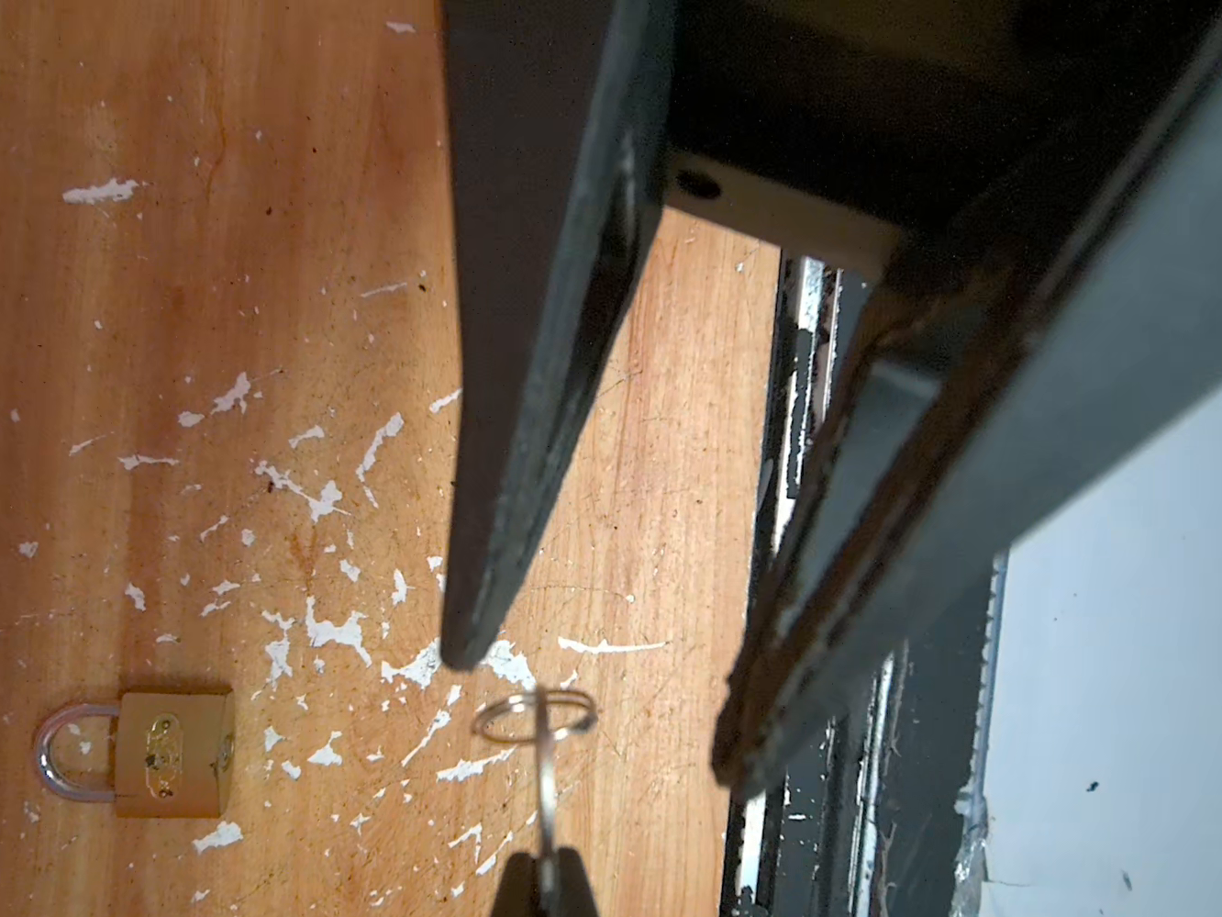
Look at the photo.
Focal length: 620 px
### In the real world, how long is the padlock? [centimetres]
8.0 centimetres

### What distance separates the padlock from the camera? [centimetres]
24.7 centimetres

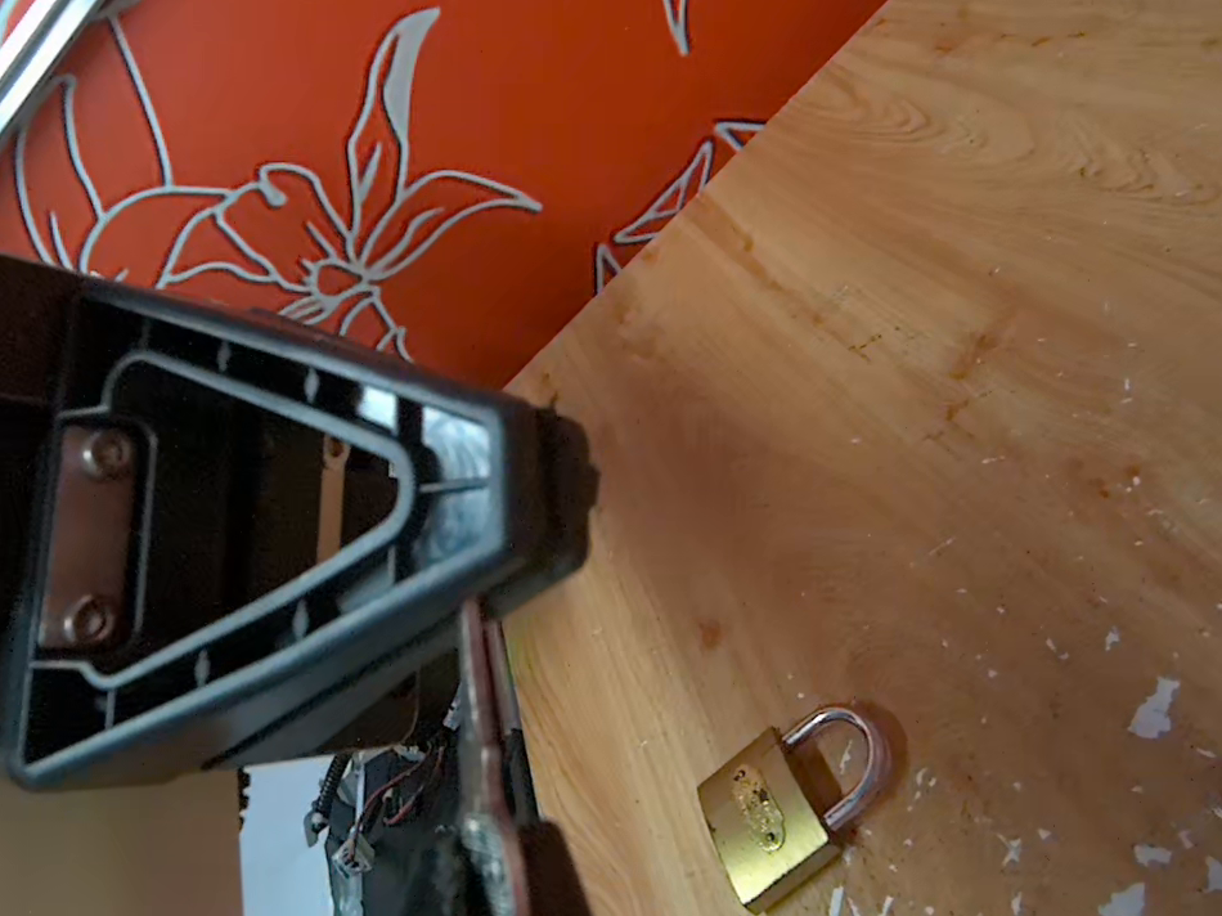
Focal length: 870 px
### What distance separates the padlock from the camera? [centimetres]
30.8 centimetres

